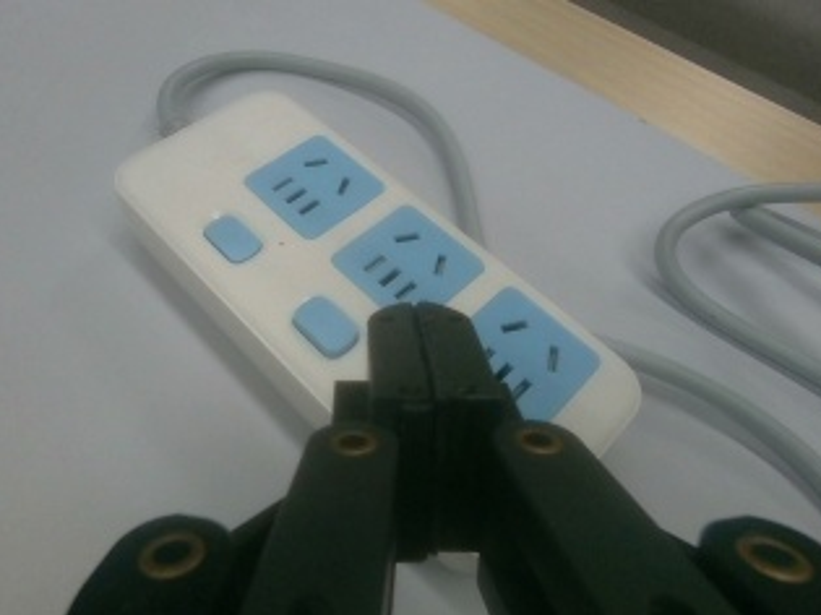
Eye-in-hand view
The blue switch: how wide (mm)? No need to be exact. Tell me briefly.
Probably around 13 mm.
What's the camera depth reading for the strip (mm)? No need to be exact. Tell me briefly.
About 186 mm.
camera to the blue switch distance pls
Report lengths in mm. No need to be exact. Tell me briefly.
Somewhere near 156 mm.
